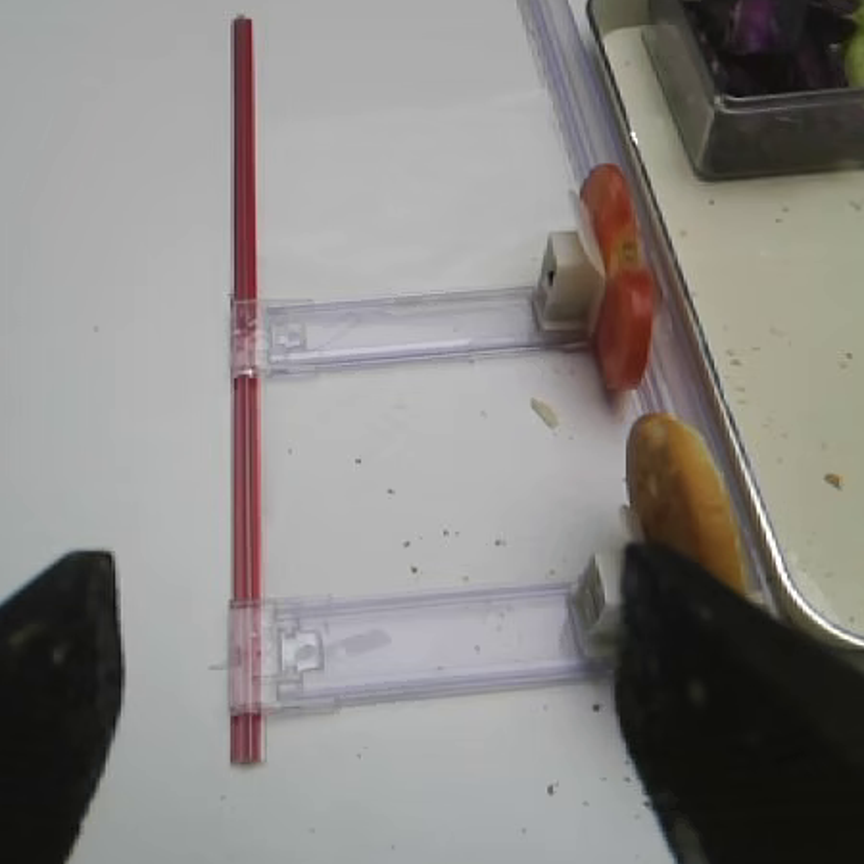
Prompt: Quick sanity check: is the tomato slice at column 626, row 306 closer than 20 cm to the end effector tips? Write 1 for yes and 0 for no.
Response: 0

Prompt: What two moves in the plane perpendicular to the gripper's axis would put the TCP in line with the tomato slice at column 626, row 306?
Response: right: 9.8 cm, down: 2.6 cm

